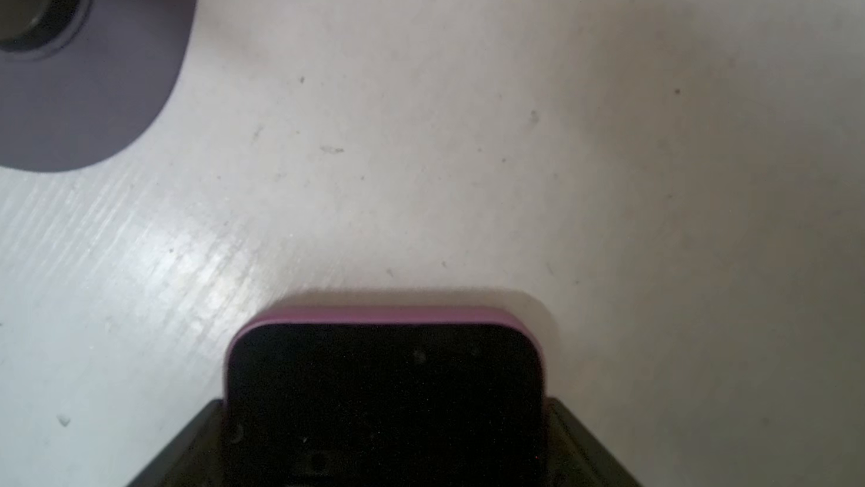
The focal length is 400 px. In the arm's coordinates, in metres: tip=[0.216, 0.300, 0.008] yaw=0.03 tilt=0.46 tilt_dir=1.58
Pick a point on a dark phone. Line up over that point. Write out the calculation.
Dark phone: at (382, 341)
Spot straight below the gripper: (380, 426)
Gap right in the picture: about 0.001 m
Gap up in the picture: about 0.022 m
Picture right, in the arm's axes = (cos(yaw), sin(yaw)) = (cos(0.03), sin(0.03)) = (1.000, 0.030)
Picture up, in the arm's axes = (-sin(yaw), cos(yaw)) = (-0.030, 1.000)
Move = gap right * picture right + gap up * picture up = 0.001 * (1.000, 0.030) + 0.022 * (-0.030, 1.000) = (0.000, 0.022) m
New position = tip + move = (0.216, 0.300) + (0.000, 0.022) = (0.216, 0.322) m
Length of the move = sqrt(0.000^2 + 0.022^2) = 0.022 m
Lined up already (within 0.02 m)? 0.022 >= 0.02, so no
